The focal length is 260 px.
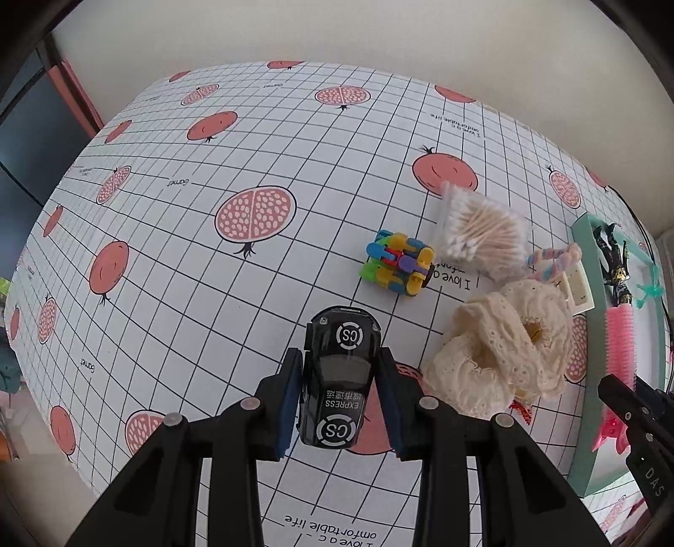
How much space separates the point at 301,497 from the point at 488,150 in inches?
15.25

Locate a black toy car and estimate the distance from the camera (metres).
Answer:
(339, 379), 0.098 metres

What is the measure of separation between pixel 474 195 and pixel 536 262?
0.084 meters

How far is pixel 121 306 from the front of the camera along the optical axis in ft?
0.595

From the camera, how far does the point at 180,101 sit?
30.4cm

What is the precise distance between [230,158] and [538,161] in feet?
1.282

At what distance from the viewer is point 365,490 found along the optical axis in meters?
0.135

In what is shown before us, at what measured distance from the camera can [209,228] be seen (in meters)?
0.204

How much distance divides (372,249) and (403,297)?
0.157 feet

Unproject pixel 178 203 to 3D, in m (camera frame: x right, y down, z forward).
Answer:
(-0.159, -0.088, 0.217)

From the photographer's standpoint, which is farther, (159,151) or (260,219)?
(159,151)

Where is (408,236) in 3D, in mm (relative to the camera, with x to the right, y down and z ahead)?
(58, -42, 197)

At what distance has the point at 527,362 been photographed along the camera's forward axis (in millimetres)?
104

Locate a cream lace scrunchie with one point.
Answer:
[501, 349]

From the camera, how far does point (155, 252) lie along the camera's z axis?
0.199 metres

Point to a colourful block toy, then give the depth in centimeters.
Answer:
[398,263], 15.0 centimeters

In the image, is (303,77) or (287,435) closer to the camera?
(287,435)

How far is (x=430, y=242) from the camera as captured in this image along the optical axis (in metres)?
0.195

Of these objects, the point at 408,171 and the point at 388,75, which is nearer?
the point at 408,171

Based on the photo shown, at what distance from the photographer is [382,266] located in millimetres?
162

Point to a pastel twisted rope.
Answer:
(552, 261)
